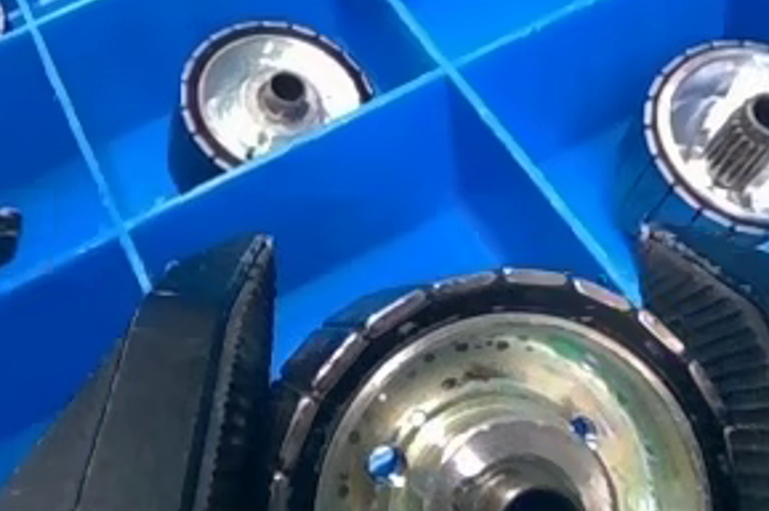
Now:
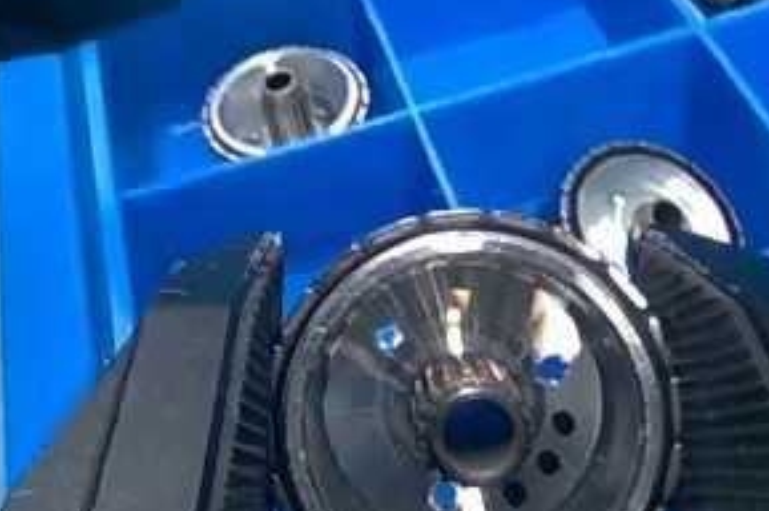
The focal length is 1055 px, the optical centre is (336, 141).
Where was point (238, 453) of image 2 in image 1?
on the gripper
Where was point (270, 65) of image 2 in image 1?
out of view
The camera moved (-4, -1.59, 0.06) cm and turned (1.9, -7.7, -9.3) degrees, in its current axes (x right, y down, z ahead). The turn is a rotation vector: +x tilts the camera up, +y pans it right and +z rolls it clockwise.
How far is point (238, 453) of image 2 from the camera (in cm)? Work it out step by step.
Match in image 1: it moves with the camera, so can't triangulate
Depth by eye ~ 7.0 cm
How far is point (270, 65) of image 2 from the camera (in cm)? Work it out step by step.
Match in image 1: out of view, so can't triangulate
Depth by eye ~ 21.7 cm
